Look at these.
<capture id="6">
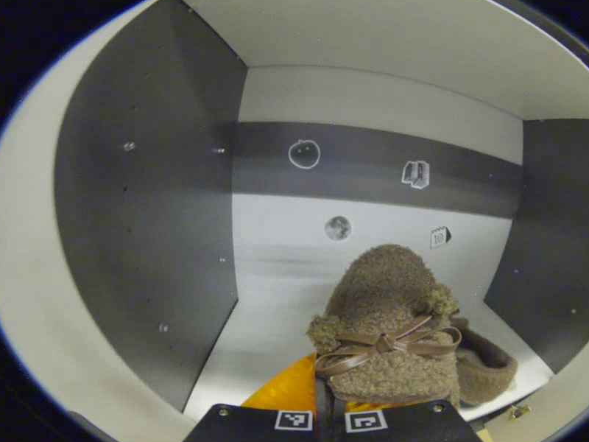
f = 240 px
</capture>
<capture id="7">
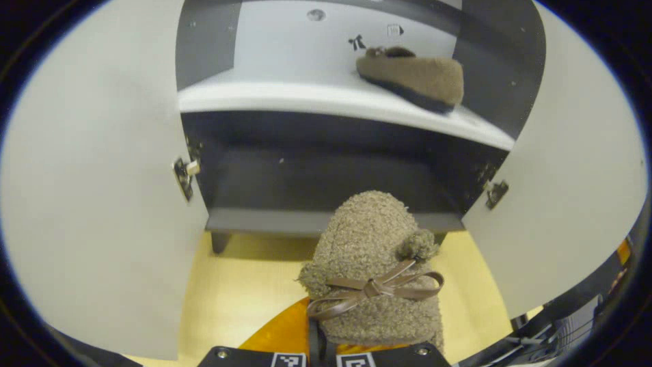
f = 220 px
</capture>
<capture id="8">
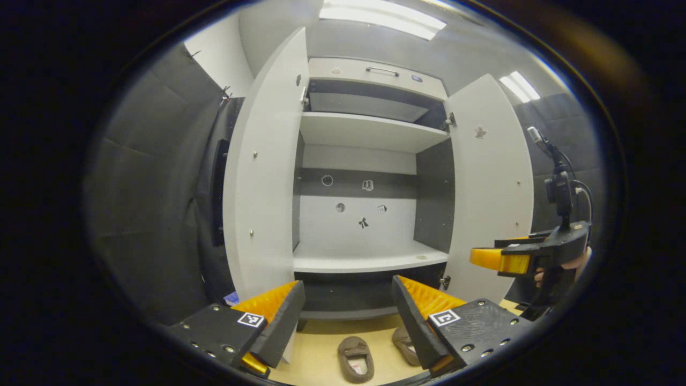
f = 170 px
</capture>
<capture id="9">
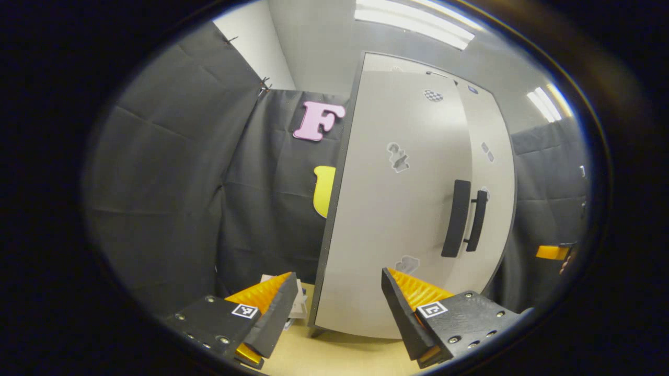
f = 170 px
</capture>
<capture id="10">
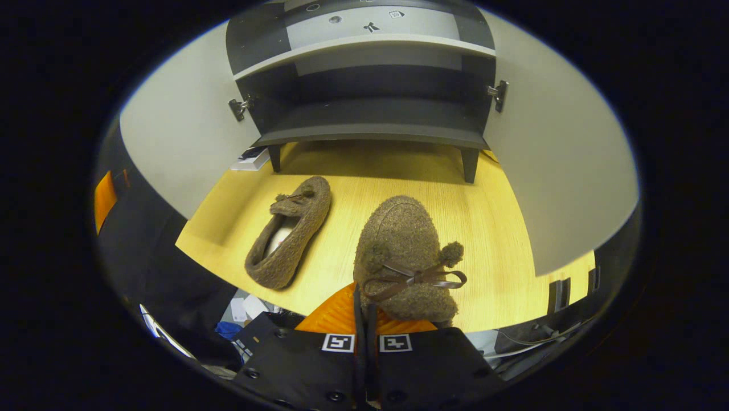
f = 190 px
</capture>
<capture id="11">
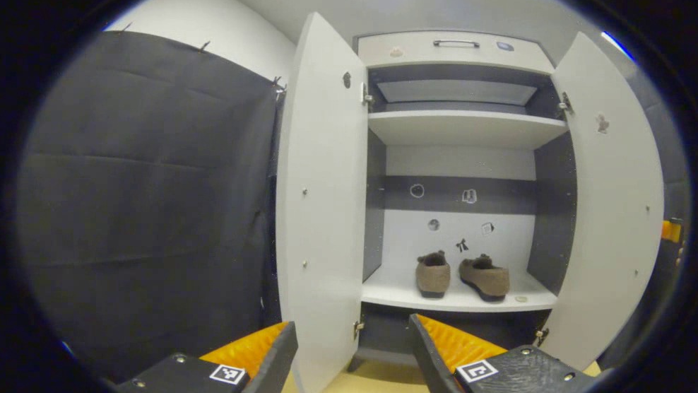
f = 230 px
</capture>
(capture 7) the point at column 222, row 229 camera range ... 10.2 inches
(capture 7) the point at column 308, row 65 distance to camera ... 14.5 inches
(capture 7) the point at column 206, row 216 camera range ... 10.4 inches
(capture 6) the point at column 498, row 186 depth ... 8.1 inches
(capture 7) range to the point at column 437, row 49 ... 13.7 inches
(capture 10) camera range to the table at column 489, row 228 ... 10.8 inches
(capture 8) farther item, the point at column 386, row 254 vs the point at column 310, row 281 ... the point at column 310, row 281
